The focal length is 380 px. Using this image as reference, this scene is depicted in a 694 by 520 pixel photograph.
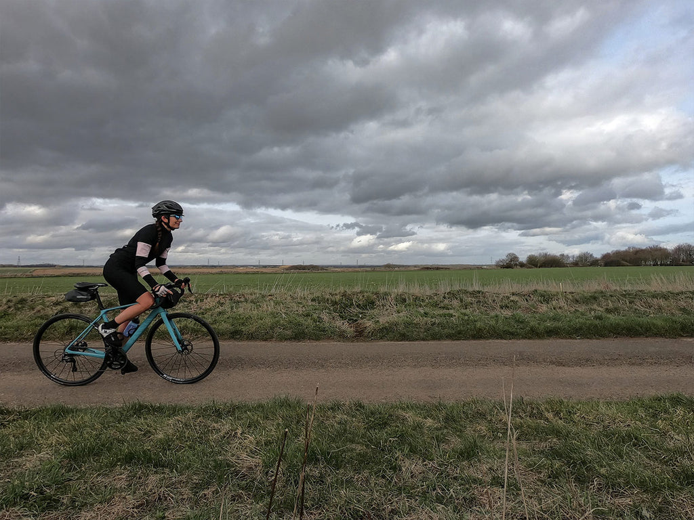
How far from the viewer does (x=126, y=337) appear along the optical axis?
5930mm

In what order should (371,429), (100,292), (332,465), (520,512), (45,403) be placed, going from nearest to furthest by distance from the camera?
(520,512) → (332,465) → (371,429) → (45,403) → (100,292)

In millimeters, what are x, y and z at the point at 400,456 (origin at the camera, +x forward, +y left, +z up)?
(3316, -460, -1698)

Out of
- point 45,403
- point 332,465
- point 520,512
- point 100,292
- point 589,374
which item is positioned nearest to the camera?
point 520,512

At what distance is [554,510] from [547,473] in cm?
48

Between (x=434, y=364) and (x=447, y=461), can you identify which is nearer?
(x=447, y=461)

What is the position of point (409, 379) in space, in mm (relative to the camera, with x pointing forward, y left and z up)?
(5906, -966, -1844)

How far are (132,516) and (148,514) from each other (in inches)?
3.9

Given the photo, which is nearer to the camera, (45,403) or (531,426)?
(531,426)

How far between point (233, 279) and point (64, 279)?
18.7 meters

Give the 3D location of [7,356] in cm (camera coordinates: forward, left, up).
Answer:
(695, 617, -175)

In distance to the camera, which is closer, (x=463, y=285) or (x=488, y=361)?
(x=488, y=361)

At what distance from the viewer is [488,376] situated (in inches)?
235

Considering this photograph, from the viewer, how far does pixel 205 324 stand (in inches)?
229

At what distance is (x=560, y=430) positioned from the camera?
3.79 metres

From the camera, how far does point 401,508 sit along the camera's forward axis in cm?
270

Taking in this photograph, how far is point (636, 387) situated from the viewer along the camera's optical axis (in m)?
5.52

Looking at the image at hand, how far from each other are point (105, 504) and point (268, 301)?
938cm

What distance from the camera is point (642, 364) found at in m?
6.68

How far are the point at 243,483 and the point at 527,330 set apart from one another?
771cm

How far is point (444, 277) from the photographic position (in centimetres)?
4203

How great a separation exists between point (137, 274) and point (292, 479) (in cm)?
406

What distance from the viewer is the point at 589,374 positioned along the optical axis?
6.17m
